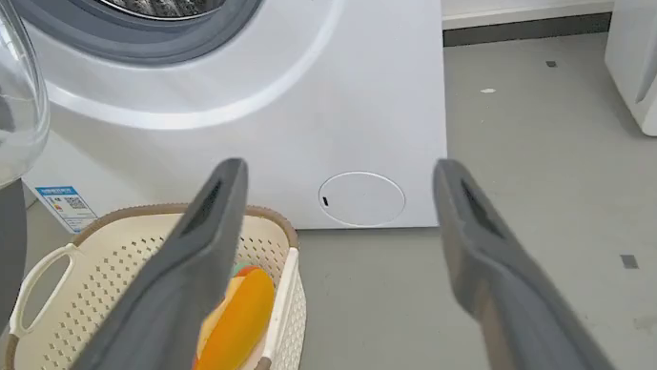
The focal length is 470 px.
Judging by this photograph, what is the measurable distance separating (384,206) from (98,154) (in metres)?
0.39

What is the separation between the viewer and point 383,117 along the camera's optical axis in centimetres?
51.5

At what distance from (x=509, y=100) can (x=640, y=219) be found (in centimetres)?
30.7

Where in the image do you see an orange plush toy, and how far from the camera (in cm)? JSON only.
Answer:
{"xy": [236, 327], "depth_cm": 55.1}

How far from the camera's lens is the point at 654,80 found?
2.101 feet

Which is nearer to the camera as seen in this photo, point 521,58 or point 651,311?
point 651,311

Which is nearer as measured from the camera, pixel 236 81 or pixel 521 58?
pixel 236 81

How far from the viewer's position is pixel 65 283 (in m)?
0.57

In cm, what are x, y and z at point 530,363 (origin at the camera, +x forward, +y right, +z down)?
(7.2, 3.0, 2.6)

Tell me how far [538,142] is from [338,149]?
15.10 inches

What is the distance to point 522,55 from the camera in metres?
0.93

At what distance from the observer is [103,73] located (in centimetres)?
54.3

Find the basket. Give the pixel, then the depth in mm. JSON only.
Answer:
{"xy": [99, 278], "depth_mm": 612}

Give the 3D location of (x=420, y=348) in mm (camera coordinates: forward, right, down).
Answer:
(571, 108, 191)

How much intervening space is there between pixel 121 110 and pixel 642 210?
694mm

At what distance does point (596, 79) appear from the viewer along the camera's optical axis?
831 mm

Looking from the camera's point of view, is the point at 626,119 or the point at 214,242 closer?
the point at 214,242

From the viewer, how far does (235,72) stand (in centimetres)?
51.6

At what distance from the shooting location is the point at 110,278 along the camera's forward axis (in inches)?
24.72
